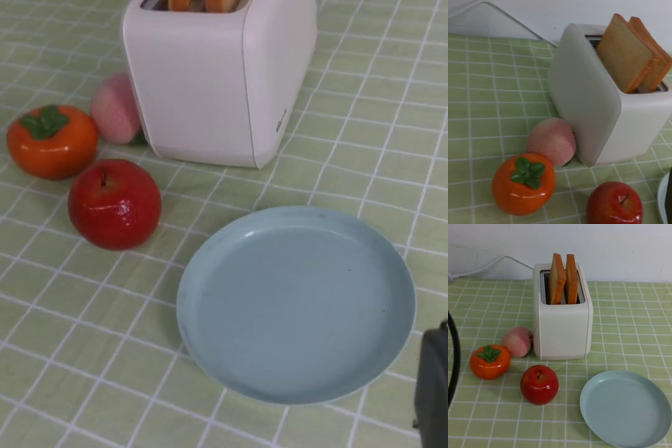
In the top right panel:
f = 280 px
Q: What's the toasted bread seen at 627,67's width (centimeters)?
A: 6.9 centimeters
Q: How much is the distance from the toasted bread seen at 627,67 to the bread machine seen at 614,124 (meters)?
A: 0.086 meters
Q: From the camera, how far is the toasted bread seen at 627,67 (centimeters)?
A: 40.2 centimeters
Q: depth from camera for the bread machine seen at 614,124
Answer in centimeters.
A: 38.3 centimeters
